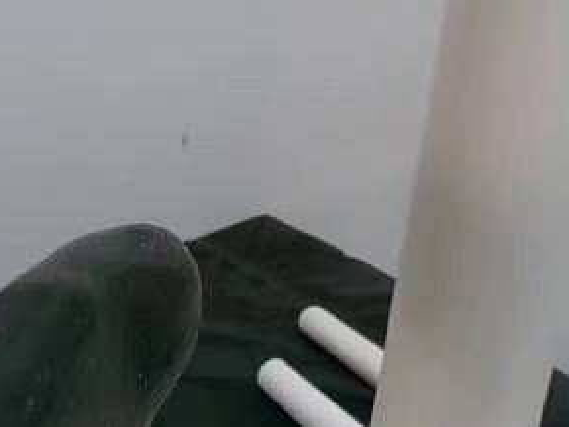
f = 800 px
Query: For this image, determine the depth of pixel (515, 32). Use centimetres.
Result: Estimated at 10.3 centimetres.
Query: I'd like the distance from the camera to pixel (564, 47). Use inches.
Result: Maybe 4.0 inches.
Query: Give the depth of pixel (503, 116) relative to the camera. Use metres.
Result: It's about 0.105 metres away.
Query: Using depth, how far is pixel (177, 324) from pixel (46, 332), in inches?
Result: I get 1.1 inches.
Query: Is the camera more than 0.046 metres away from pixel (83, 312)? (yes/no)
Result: Yes.
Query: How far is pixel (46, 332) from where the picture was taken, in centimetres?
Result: The depth is 7.1 centimetres.
